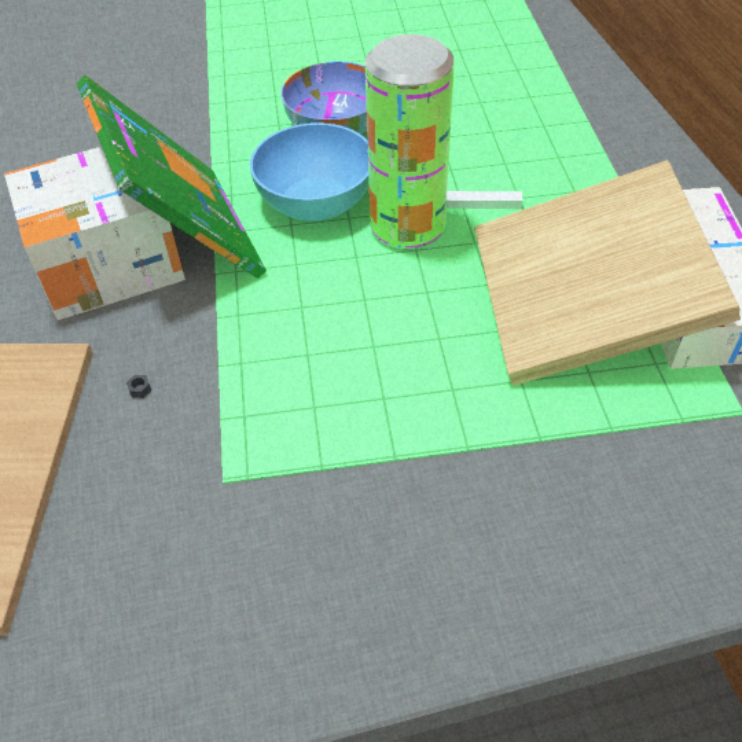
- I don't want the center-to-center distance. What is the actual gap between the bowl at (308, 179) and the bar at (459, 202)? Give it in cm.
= 4.8
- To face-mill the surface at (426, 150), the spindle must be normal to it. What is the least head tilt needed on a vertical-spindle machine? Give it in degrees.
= 90
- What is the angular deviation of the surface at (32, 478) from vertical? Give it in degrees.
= 90
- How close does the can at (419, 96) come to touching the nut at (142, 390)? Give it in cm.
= 18.7
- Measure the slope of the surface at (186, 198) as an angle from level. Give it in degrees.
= 55
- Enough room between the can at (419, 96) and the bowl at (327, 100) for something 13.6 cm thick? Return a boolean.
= false
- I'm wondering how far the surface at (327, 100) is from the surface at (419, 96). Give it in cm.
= 21.9
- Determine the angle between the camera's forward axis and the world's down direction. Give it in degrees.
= 40
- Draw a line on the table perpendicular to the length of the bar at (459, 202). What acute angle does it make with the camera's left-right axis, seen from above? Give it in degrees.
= 85
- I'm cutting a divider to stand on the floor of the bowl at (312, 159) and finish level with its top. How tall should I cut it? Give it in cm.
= 3.4
